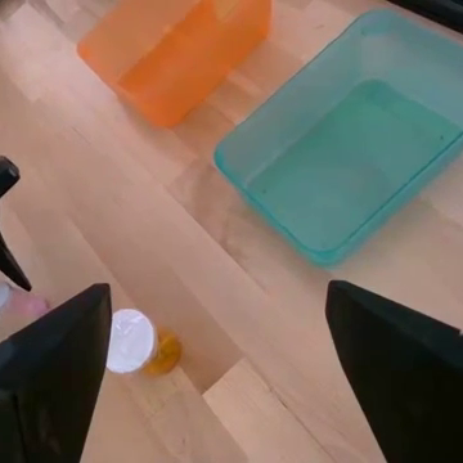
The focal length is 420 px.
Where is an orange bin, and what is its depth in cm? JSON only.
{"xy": [163, 49], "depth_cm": 49.8}
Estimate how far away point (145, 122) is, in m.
0.467
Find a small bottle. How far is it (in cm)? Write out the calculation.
Pixel: (147, 346)
Opposite edges: (143, 372), (145, 315)
Size in pixels = sqrt((145 - 143)**2 + (372 - 315)**2) = 57 px
Physical size ~ 3.9 cm
Depth = focal length * physical size / size in pixels = 420 * 3.9 / 57 = 28.7 cm
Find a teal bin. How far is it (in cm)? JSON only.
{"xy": [367, 124], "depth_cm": 37.4}
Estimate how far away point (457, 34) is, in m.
0.379
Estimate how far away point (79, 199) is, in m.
0.456
